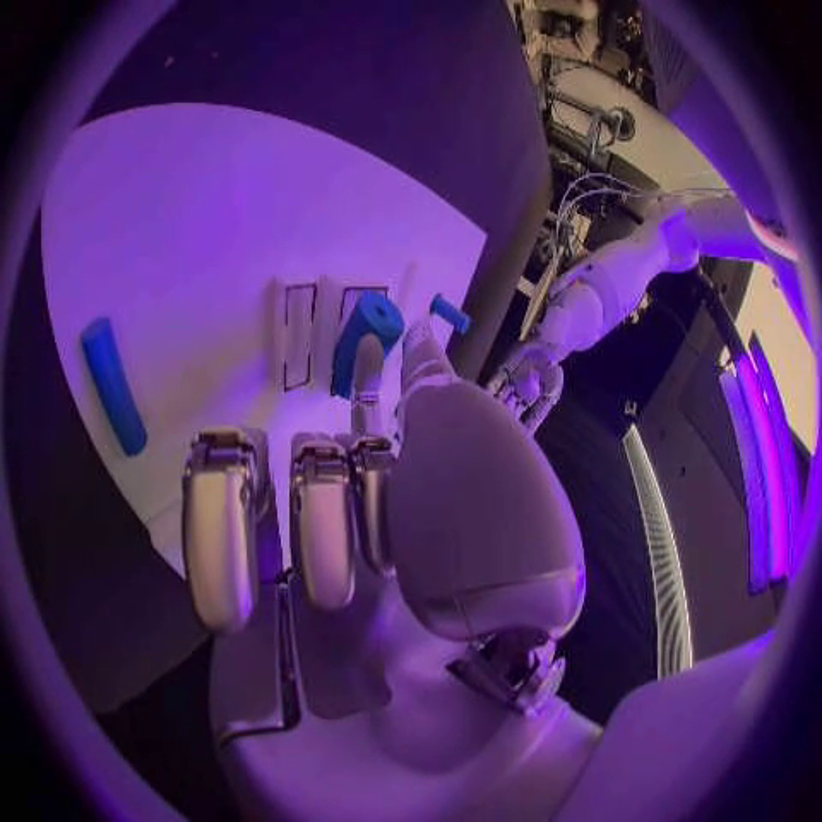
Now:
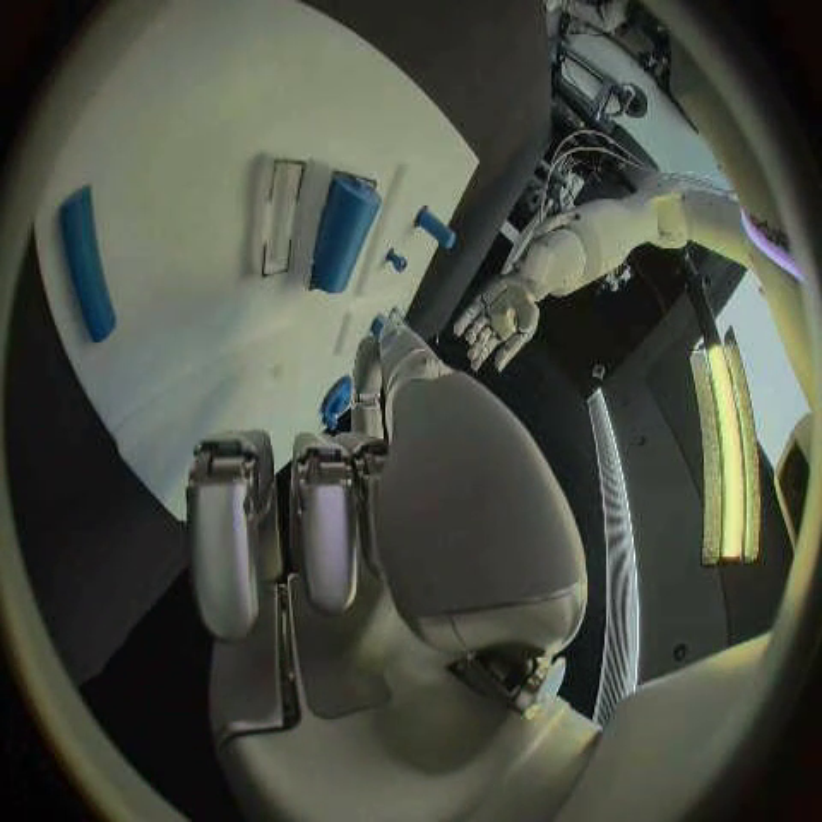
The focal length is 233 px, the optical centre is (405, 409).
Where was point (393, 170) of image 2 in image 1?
[403, 270]
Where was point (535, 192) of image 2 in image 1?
[545, 242]
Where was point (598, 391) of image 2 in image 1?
[632, 427]
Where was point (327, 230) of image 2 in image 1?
[343, 346]
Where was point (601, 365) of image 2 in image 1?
[632, 401]
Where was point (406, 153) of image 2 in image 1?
[414, 249]
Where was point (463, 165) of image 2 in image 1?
[471, 244]
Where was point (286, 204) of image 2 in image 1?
[302, 324]
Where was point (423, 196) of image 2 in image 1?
[436, 285]
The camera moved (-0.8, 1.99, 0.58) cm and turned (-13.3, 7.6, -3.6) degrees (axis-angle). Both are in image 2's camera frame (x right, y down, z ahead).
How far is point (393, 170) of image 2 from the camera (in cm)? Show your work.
Same point in image 1: (403, 270)
Lens distortion: too large to triangulate
Estimated depth ≈ 15.5 cm
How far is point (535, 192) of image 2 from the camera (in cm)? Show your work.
Same point in image 1: (545, 242)
Lens distortion: too large to triangulate
Estimated depth ≈ 110.9 cm
